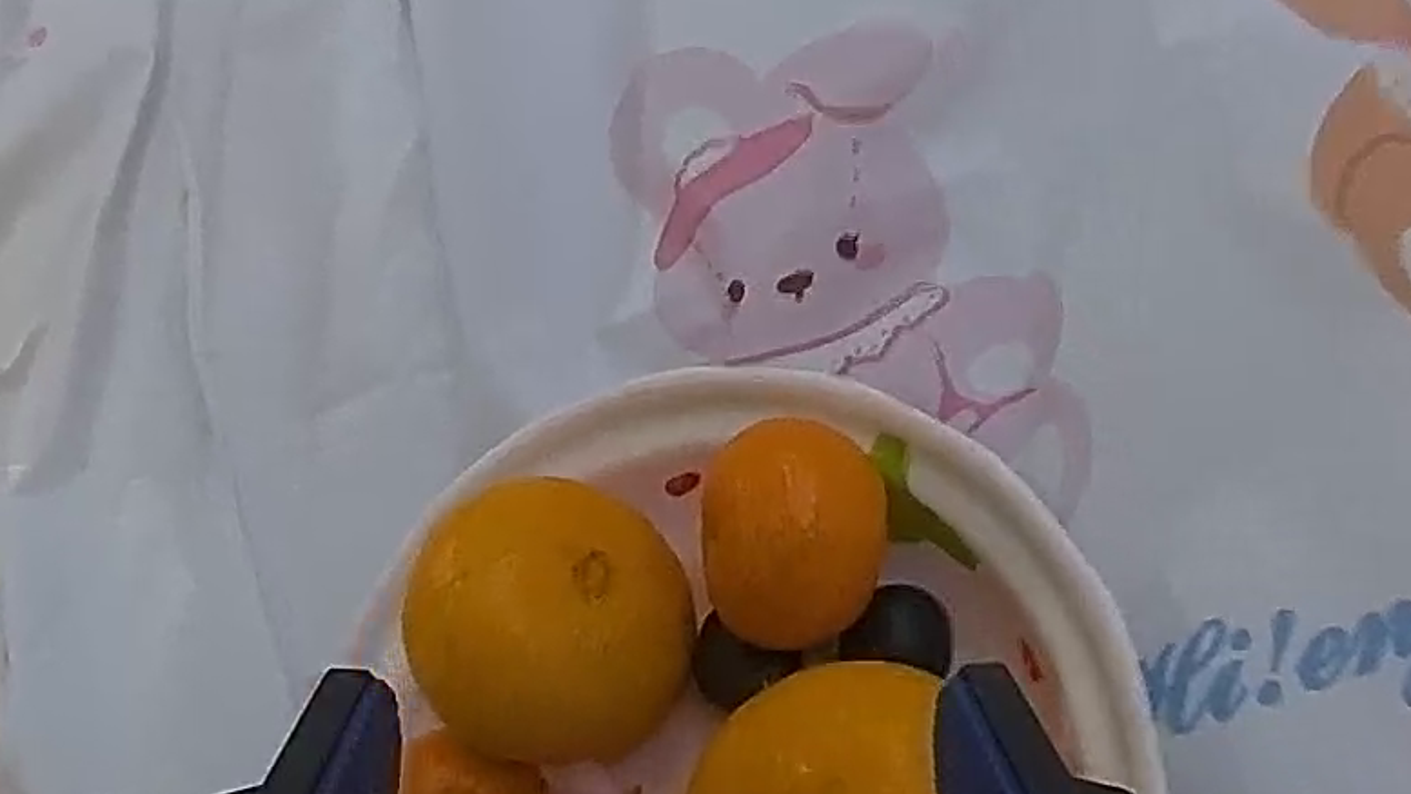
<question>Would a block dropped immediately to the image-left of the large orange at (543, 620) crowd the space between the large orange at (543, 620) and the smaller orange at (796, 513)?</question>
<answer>no</answer>
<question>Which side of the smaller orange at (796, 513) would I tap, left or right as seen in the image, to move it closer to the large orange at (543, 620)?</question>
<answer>right</answer>
